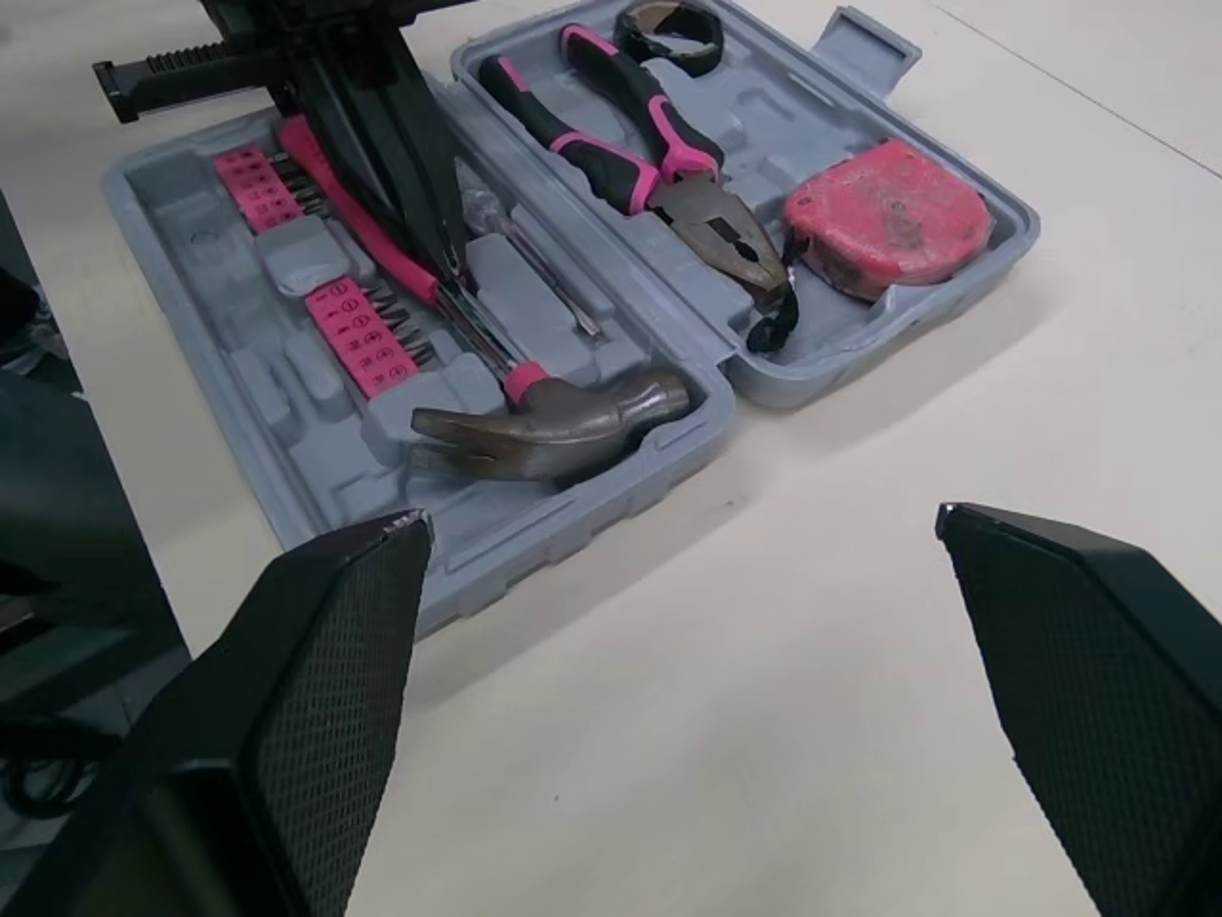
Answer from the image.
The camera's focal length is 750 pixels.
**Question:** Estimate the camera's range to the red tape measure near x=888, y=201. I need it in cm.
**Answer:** The depth is 24.7 centimetres.

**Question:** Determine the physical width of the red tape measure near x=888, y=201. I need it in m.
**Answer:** Around 0.061 metres, I'd say.

